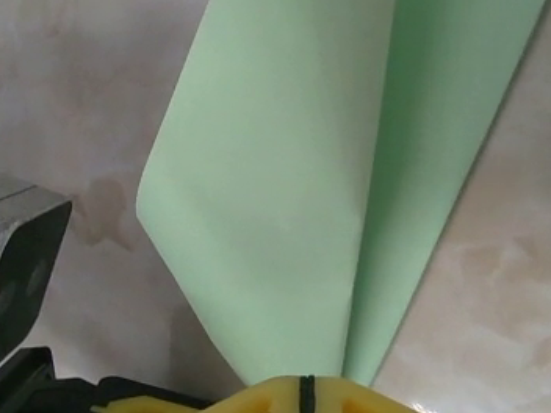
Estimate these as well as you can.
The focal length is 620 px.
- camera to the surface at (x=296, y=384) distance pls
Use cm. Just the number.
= 8.9
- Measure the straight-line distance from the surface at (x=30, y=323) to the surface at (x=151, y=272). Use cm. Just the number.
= 5.7
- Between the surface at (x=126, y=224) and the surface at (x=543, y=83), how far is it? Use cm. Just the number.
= 15.5
